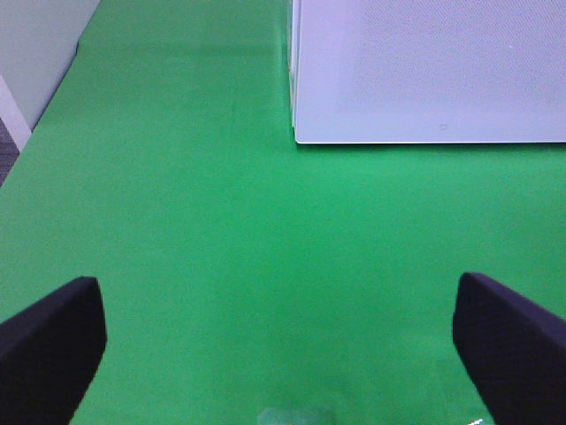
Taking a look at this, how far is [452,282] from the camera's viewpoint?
39.4 centimetres

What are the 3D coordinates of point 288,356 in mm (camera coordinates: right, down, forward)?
(6, 131, 352)

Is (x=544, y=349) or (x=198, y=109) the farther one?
(x=198, y=109)

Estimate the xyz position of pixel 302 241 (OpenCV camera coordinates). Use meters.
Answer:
(0.020, 0.047, 0.429)

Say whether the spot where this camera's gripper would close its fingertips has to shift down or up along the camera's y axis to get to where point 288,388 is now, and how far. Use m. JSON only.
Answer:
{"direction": "down", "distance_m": 0.117}

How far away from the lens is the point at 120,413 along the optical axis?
0.33m

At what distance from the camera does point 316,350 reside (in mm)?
355

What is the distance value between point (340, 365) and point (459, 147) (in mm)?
301

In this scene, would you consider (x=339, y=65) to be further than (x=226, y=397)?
Yes

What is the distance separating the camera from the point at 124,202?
1.556ft

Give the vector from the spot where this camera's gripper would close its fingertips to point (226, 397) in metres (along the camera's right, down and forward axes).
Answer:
(-0.041, 0.123, 0.212)

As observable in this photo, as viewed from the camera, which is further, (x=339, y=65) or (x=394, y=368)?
(x=339, y=65)

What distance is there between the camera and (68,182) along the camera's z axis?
49.8cm

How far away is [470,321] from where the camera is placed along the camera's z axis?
0.11 meters

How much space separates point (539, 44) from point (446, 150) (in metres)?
0.14

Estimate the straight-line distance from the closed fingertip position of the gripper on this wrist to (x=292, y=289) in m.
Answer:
0.28

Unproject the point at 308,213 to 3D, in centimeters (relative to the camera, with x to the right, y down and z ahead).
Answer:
(2.8, 2.1, 45.3)

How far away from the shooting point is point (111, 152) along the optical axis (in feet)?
1.74

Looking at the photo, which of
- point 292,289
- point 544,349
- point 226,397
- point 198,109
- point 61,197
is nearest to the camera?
point 544,349

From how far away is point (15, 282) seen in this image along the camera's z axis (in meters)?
0.41

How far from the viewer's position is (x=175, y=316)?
38.0 cm

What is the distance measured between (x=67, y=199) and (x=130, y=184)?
0.07 m

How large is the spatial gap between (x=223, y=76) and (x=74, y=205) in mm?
281

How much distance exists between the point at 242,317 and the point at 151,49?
0.50 metres

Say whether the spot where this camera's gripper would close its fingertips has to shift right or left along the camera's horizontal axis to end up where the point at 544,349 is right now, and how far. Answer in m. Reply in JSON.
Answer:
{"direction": "right", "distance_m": 0.051}

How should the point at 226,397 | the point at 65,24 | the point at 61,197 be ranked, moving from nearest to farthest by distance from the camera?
the point at 226,397 < the point at 61,197 < the point at 65,24

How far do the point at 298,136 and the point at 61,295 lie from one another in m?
0.41
